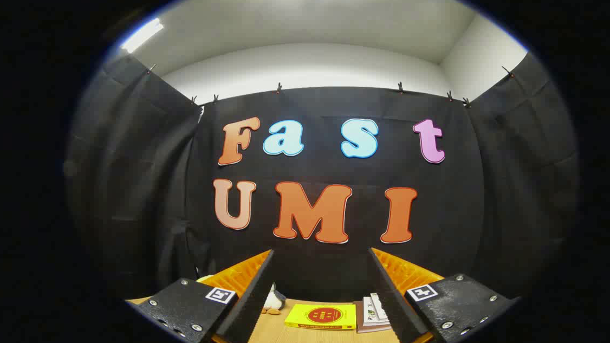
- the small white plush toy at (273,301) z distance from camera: 53 cm
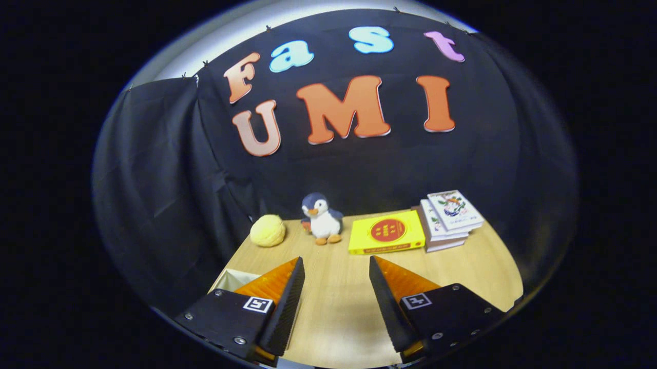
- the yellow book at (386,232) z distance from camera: 57 cm
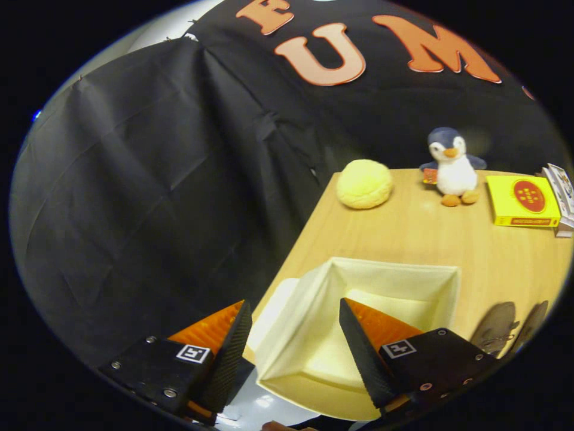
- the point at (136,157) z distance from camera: 53 cm
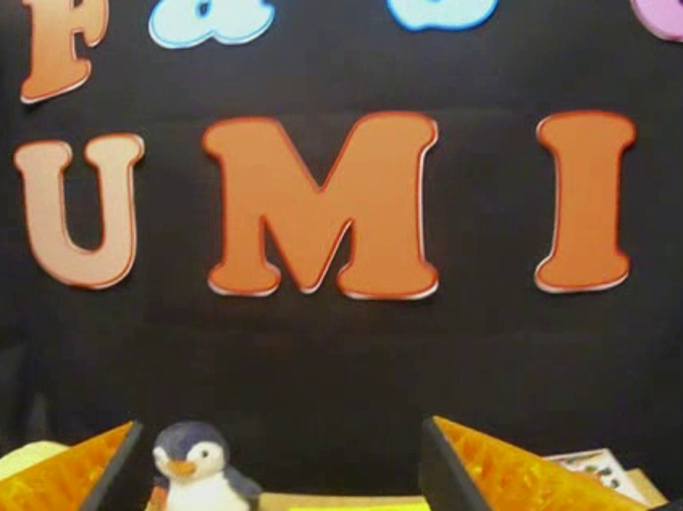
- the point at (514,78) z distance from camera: 75 cm
